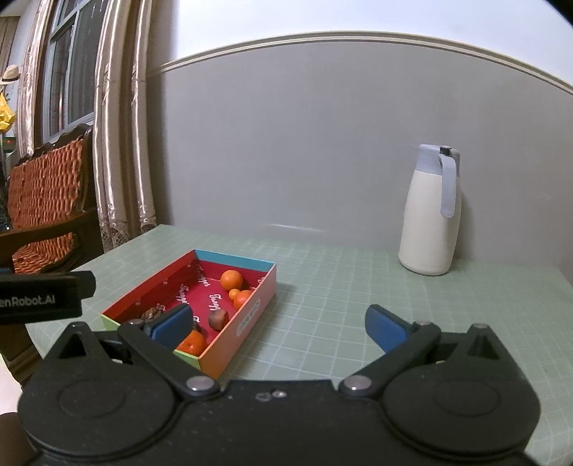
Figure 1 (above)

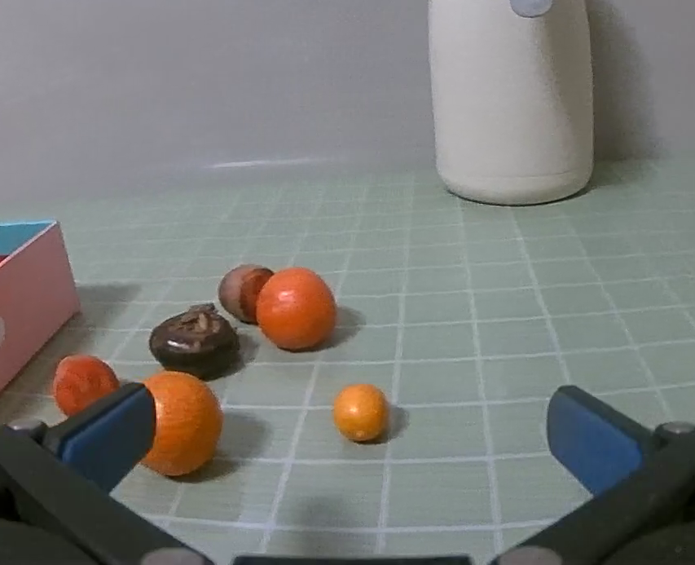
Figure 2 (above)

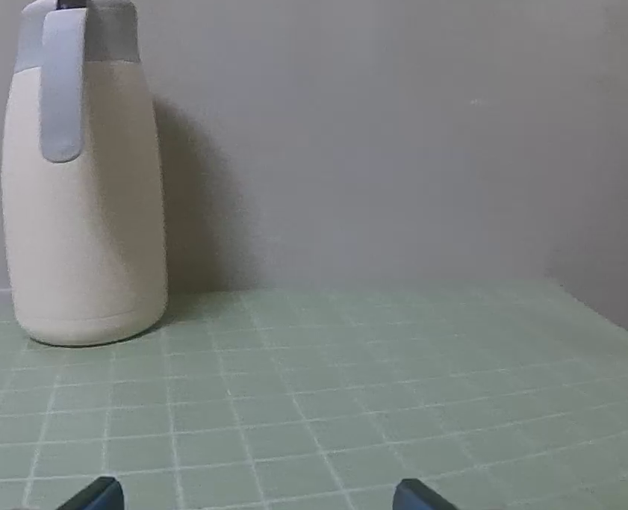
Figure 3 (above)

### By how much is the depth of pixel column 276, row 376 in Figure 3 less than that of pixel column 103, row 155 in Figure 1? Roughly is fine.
34 cm

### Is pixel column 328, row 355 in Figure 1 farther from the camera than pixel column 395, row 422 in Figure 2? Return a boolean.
True

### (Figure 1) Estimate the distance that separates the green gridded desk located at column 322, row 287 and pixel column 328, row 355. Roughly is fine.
17 cm

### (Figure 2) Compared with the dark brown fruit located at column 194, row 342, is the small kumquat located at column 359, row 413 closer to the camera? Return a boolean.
True

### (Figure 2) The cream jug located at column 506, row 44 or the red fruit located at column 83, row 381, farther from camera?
The cream jug

